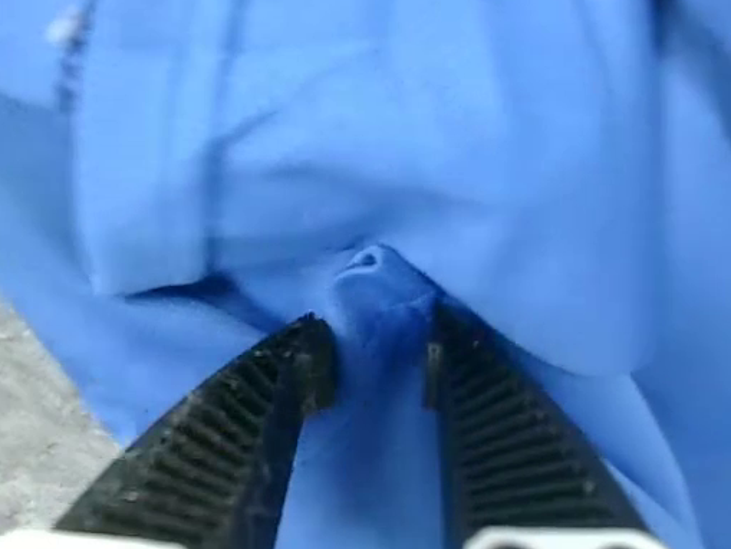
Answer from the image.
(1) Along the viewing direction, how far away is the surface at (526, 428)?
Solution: 10.0 centimeters
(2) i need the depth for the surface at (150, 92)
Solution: 8.5 centimeters
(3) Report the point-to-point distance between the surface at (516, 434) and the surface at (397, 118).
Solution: 5.0 centimeters
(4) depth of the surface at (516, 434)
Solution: 9.9 centimeters
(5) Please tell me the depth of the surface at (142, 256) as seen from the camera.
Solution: 9.7 centimeters
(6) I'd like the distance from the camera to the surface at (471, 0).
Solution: 8.4 centimeters
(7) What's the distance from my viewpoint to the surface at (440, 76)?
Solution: 8.5 centimeters
